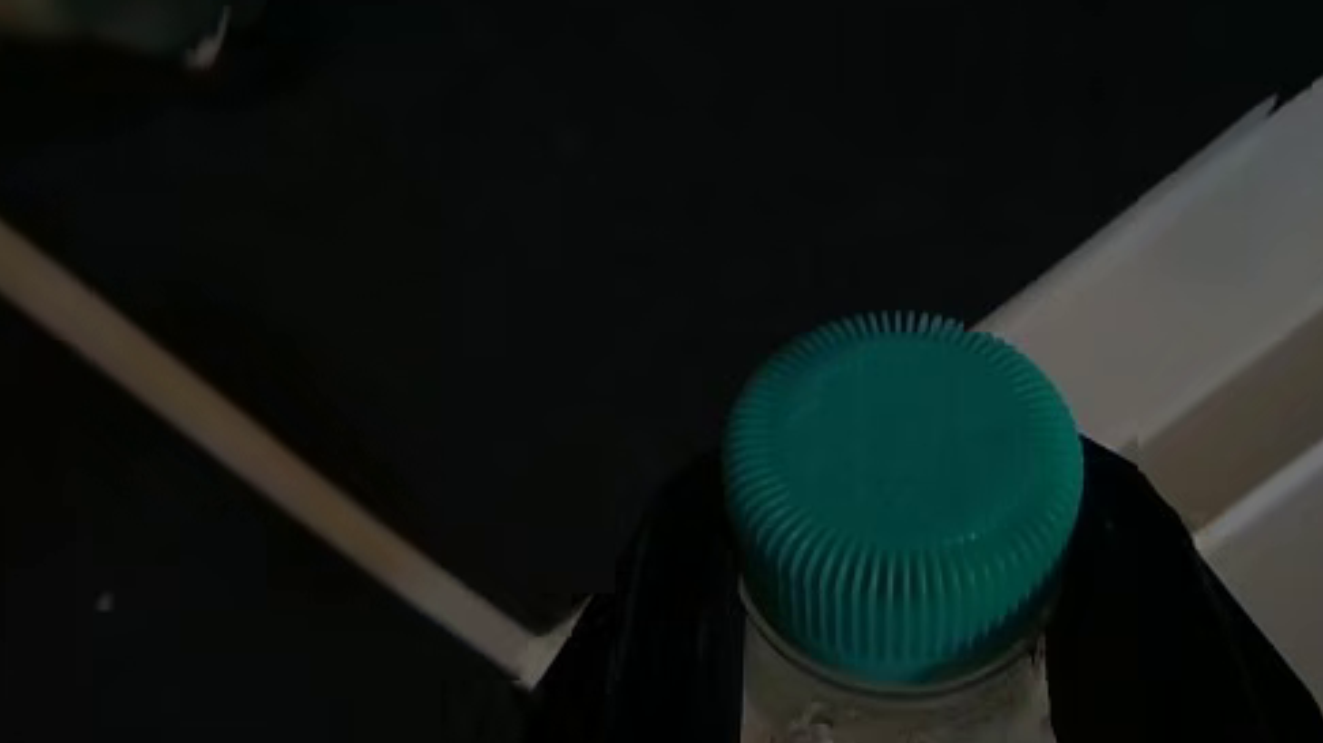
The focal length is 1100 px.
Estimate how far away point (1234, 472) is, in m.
0.646
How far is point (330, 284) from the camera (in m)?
0.546
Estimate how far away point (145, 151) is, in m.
0.513
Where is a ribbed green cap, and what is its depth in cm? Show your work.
Pixel: (902, 453)
Opposite edges: (903, 314), (903, 684)
Span in pixels = 684 - 314 = 370 px
Actual span ≈ 3.0 cm
Distance from the camera = focal length * actual span / span in pixels = 1100 * 3.0 / 370 = 8.9 cm
